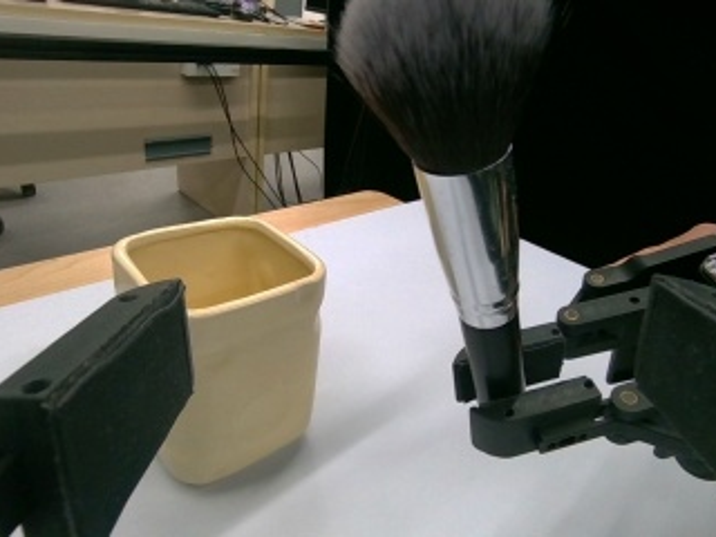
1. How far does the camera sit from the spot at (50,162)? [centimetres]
127.8 cm
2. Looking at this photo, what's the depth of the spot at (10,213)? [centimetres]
177.8 cm
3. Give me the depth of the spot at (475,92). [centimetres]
7.9 cm
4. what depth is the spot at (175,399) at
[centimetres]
8.8 cm
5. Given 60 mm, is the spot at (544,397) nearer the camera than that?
No
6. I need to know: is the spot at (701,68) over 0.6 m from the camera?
Yes
